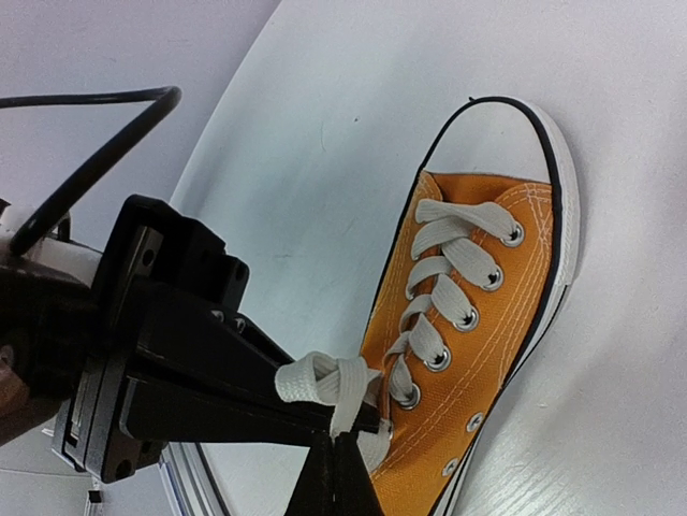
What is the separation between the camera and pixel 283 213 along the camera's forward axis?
1.009 feet

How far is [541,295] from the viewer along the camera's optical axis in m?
0.121

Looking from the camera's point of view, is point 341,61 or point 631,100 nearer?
point 631,100

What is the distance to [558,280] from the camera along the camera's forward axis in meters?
0.123

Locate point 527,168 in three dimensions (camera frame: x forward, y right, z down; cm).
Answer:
(12.3, 7.2, -3.4)

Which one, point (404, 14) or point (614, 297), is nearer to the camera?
point (614, 297)

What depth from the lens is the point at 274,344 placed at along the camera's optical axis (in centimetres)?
14.6

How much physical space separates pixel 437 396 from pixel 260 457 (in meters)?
0.197

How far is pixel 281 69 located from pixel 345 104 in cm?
15.8

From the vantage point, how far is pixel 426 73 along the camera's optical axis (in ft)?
0.751

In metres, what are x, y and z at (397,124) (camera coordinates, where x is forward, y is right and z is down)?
(0.238, 0.042, -0.091)

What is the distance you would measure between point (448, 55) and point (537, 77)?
72 mm

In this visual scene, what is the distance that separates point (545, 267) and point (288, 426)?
10.3cm

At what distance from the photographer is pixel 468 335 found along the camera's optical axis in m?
0.121

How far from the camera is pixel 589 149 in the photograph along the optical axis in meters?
0.142

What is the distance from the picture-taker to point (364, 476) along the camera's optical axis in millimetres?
71

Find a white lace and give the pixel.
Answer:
(320, 383)

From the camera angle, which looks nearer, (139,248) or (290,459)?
(139,248)
